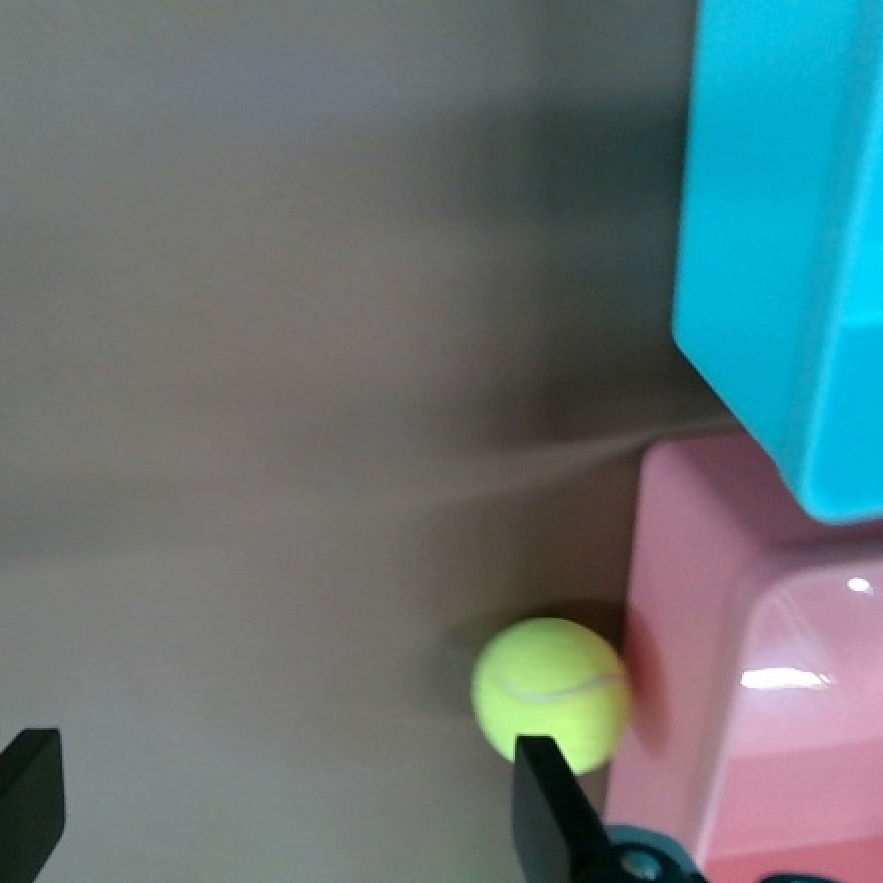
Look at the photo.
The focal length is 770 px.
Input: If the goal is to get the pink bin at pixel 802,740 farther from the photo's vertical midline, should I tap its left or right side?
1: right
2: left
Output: 2
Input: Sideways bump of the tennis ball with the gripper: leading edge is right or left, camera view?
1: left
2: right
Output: 2
